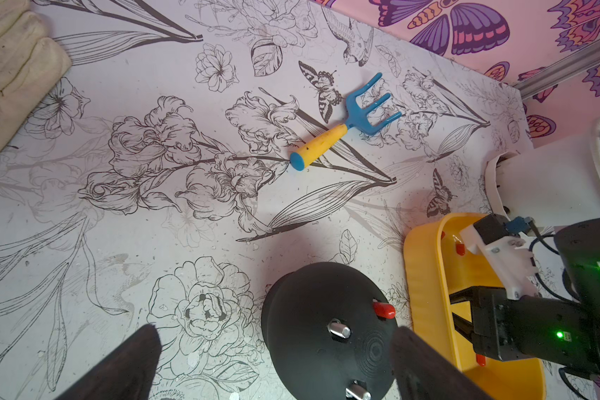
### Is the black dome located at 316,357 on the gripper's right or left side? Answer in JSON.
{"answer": "right"}

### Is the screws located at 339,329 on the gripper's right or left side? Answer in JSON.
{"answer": "right"}

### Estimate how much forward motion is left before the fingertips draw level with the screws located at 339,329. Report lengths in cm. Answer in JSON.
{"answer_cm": 5.2}

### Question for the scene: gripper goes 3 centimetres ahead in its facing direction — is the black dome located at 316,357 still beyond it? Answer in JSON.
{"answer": true}

